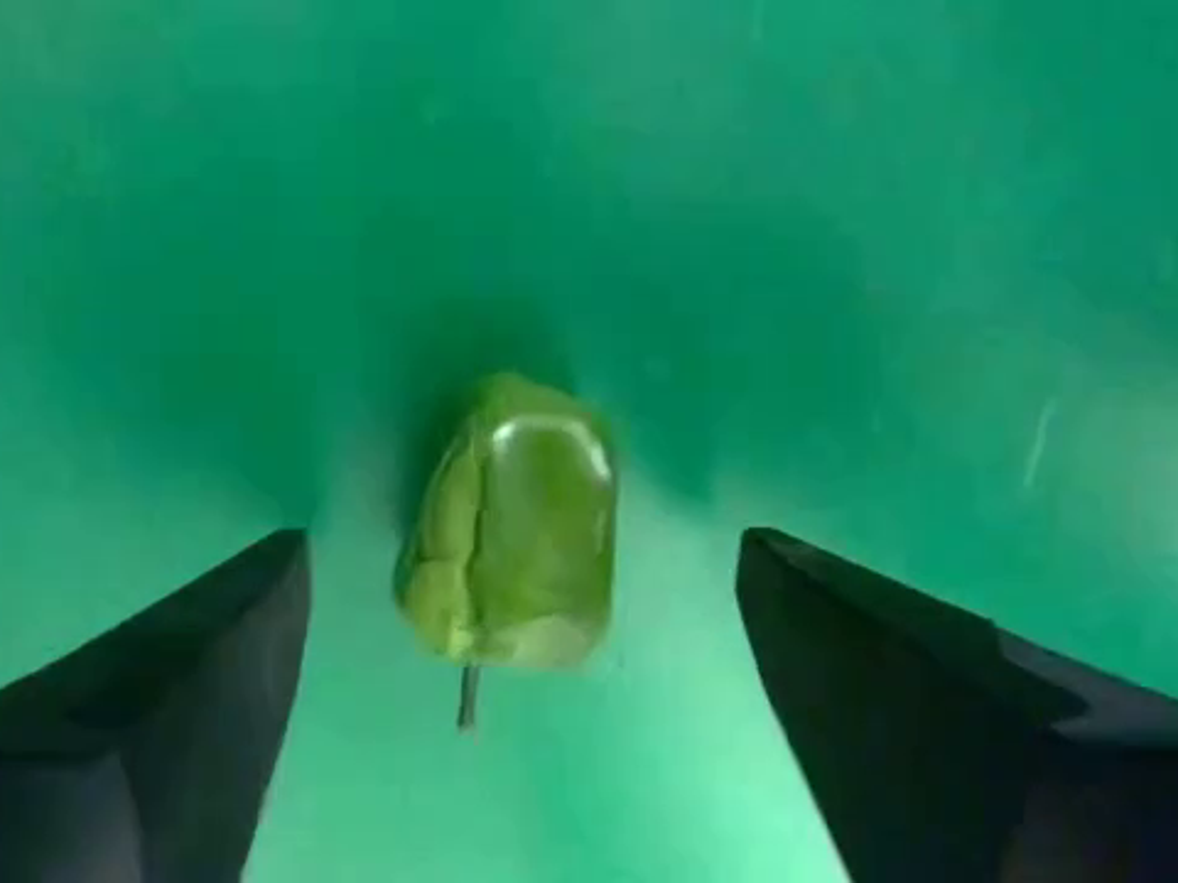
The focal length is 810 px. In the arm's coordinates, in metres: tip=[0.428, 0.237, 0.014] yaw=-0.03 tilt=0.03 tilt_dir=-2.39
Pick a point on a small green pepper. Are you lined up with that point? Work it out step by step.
Small green pepper: pixel (511, 545)
Where the gripper would land: (549, 576)
Error right in the picture ≈ -0.006 m
Error up in the picture ≈ 0.010 m
Picture right, in the arm's axes = (cos(yaw), sin(yaw)) = (cos(-0.03), sin(-0.03)) = (1.000, -0.030)
Picture up, in the arm's axes = (-sin(yaw), cos(yaw)) = (0.030, 1.000)
Move = error right × picture right + error up × picture up = -0.006 × (1.000, -0.030) + 0.010 × (0.030, 1.000) = (-0.006, 0.010) m
New position = tip + move = (0.428, 0.237) + (-0.006, 0.010) = (0.422, 0.247) m
Distance to move = √((-0.006)² + 0.010²) = 0.012 m
Lined up (within 0.02 m)? 0.012 < 0.02, so yes
